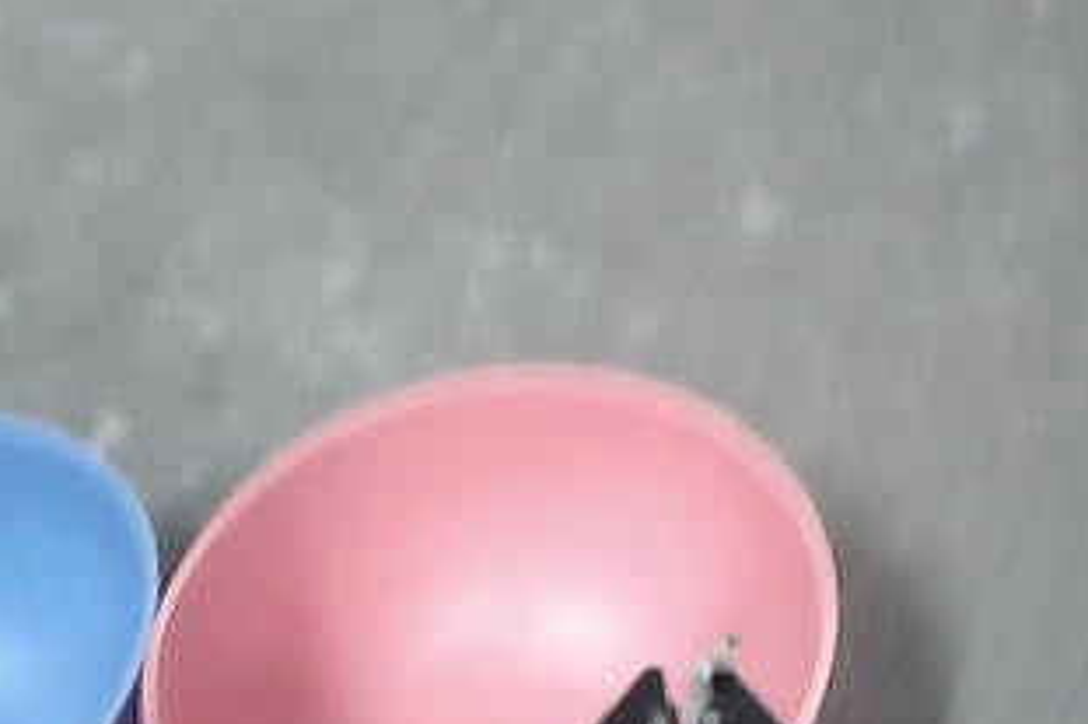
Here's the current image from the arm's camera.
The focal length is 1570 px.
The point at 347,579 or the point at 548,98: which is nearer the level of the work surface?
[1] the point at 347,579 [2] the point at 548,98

[2] the point at 548,98

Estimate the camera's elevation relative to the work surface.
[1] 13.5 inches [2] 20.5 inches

[1] 13.5 inches

